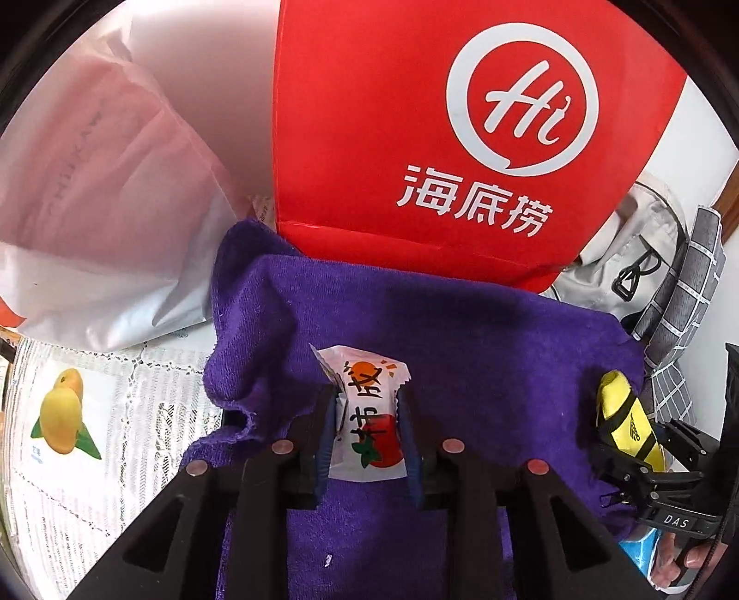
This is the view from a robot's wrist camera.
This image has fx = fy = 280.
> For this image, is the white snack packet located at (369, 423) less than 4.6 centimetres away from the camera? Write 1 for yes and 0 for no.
0
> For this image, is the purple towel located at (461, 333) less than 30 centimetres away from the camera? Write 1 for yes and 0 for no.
1
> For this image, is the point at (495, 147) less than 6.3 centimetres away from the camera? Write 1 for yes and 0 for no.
0
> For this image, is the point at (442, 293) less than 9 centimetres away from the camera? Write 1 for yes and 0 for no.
0
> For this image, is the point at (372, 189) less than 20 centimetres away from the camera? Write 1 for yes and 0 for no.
1
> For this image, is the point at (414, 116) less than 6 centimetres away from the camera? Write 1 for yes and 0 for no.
0
